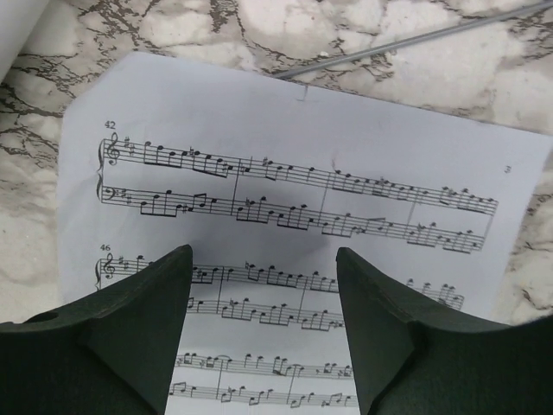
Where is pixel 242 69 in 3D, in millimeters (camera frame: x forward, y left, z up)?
(137, 15, 58)

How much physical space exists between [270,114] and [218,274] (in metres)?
0.077

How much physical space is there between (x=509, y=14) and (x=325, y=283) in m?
0.143

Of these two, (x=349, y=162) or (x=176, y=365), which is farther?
(x=176, y=365)

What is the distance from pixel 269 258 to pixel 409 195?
73 millimetres

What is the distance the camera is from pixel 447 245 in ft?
0.558

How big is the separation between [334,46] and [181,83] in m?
0.065

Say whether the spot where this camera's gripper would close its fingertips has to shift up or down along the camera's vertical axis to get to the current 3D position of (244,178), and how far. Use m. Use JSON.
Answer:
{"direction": "up", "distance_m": 0.033}

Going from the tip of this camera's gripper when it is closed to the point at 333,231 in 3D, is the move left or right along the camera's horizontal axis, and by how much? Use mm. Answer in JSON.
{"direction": "right", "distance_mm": 32}

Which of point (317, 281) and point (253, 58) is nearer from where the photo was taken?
point (253, 58)

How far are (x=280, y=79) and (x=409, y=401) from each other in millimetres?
120

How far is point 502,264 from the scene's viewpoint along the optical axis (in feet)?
0.580

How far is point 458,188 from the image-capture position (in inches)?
6.37

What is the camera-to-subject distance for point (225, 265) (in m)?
0.160

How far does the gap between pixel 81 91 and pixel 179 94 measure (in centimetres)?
3.8

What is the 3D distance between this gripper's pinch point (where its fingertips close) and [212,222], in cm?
2.8

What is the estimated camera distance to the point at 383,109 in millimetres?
148

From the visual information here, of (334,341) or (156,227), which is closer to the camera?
(156,227)

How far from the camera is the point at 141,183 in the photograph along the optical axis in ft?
0.477

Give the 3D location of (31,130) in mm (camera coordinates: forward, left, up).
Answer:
(135, 100, 33)

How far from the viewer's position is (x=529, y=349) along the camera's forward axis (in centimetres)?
4.0

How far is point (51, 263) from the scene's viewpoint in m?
0.151

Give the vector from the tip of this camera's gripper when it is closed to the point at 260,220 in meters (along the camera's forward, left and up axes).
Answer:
(0.007, 0.002, 0.015)

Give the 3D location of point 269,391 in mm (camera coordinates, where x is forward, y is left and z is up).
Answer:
(184, 6, -98)

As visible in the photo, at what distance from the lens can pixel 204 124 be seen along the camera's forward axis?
0.141 metres
